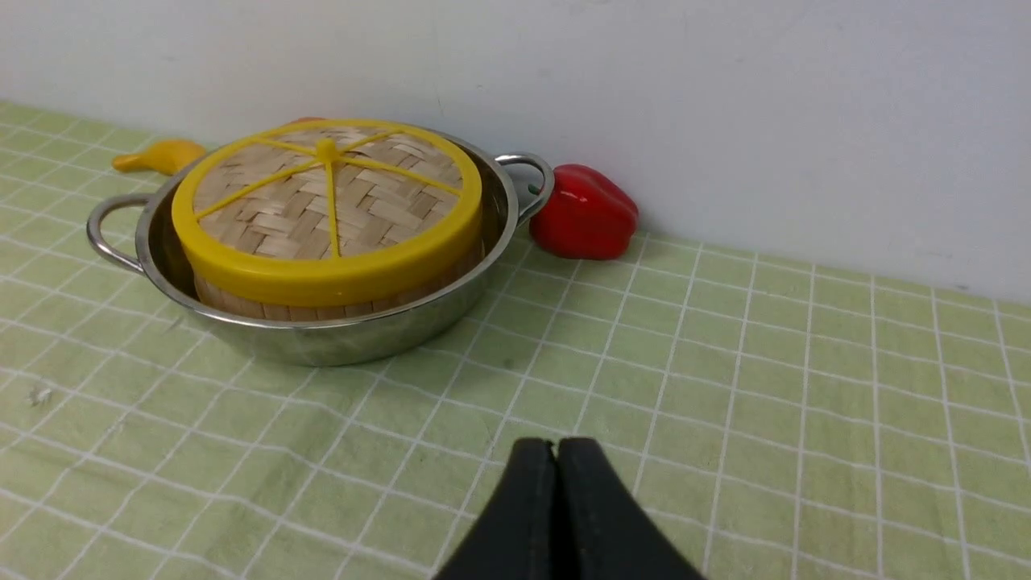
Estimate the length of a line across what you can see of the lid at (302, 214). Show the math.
Real size ≈ 21.1 cm
Opposite edges: (175, 230), (480, 194)
Size in the image = sqrt((480 - 175)^2 + (230 - 194)^2) = 307 px
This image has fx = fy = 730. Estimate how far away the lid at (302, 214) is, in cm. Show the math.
Depth = focal length * real size / size in the image = 730 * 21.1 / 307 = 50.2 cm
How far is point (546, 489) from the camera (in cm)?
9.7
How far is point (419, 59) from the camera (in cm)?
63.3
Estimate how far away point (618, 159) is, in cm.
63.0
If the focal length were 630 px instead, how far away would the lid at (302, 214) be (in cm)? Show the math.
Depth = focal length * real size / size in the image = 630 * 21.1 / 307 = 43.3 cm
